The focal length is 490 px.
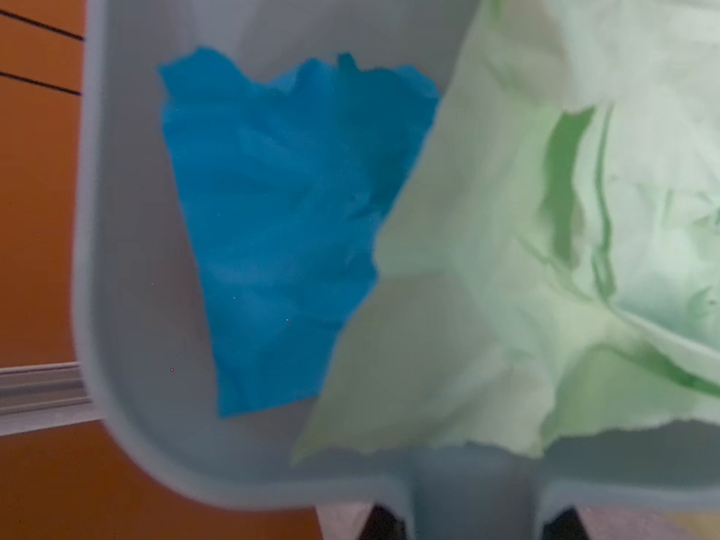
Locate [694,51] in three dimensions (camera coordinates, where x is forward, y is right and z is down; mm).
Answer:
(52, 42, -26)

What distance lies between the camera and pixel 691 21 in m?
0.050

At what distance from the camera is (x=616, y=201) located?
58mm

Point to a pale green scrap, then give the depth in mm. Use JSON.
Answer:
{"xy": [608, 186], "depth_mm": 56}

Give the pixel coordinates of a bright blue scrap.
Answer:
(283, 224)

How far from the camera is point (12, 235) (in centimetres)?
42.8

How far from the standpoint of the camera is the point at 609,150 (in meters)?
0.055

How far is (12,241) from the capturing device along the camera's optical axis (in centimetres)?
43.3

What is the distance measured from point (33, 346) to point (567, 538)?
58.1 cm

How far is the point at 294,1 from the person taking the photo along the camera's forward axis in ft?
0.328

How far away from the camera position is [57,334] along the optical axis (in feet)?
1.814

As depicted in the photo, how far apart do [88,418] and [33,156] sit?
1.053 ft

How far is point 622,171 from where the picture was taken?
0.056 meters

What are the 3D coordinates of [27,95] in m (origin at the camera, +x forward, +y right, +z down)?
(0.338, -0.194, -0.101)
